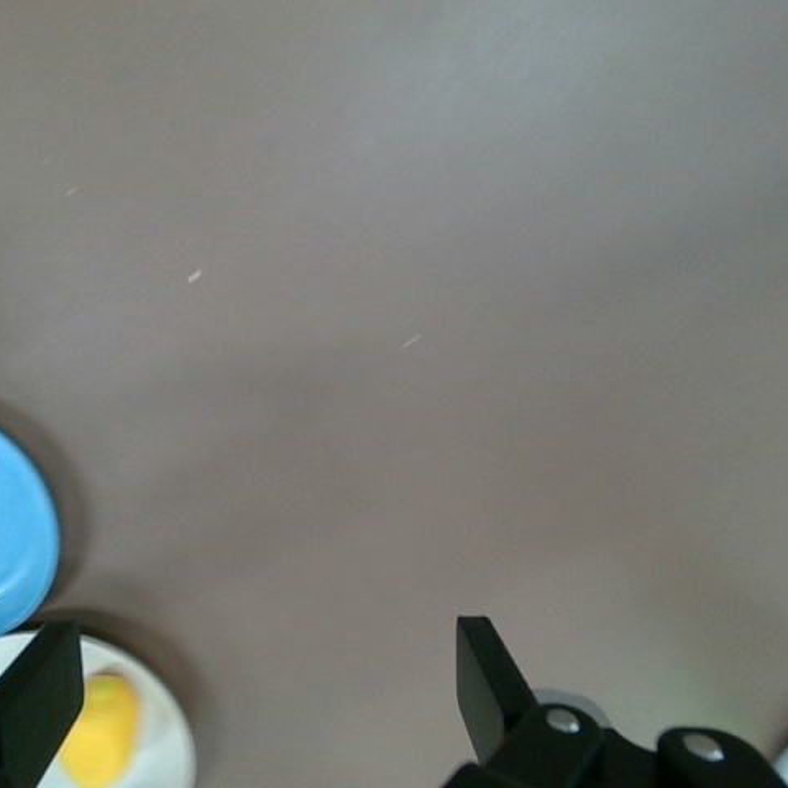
the yellow lemon side relative to gripper (left/right)	left
gripper-frame up/down to the yellow lemon	down by 237 mm
